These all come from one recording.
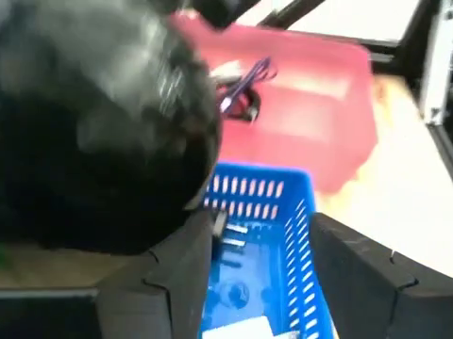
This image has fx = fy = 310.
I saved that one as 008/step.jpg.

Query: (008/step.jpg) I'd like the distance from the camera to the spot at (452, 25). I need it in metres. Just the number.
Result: 0.357
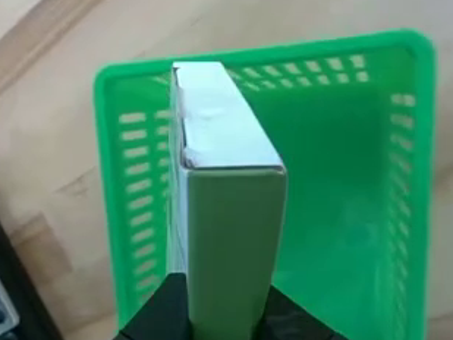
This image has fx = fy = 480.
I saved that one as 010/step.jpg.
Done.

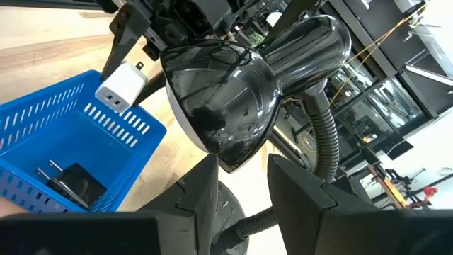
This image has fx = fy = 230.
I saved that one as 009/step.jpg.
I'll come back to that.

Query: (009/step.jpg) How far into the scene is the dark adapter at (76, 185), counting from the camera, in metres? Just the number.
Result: 0.219
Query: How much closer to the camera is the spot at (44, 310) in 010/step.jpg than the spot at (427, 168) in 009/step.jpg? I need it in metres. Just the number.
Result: 3.509
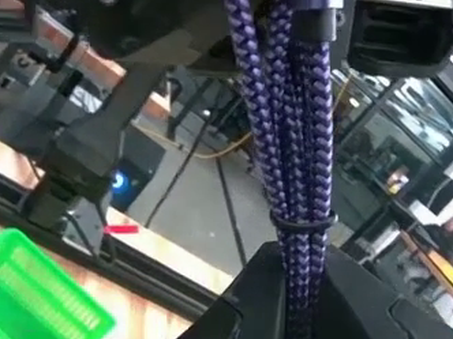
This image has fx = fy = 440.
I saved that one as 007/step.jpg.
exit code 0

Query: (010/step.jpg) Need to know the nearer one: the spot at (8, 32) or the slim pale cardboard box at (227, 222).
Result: slim pale cardboard box at (227, 222)
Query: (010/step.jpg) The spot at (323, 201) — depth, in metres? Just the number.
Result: 0.210
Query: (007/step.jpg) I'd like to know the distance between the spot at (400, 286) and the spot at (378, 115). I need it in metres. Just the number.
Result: 2.139
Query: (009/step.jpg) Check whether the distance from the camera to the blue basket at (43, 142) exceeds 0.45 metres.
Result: No
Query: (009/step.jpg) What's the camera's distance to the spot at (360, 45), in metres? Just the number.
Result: 3.861
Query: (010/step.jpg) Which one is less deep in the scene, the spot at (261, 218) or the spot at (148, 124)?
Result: spot at (261, 218)
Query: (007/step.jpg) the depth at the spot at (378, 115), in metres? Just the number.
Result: 4.835
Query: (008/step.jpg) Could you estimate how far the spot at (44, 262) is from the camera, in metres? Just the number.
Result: 0.220
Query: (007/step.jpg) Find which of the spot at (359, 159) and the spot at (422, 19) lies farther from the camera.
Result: spot at (359, 159)
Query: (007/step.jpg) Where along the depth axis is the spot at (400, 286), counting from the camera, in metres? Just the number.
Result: 3.378
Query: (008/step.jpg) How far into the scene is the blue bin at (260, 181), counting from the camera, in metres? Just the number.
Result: 0.230
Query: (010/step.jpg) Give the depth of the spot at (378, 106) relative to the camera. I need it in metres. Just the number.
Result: 0.196
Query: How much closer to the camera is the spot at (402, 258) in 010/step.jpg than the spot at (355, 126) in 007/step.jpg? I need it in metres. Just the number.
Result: 4.679
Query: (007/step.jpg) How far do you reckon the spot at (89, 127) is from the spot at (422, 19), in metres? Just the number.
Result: 0.438
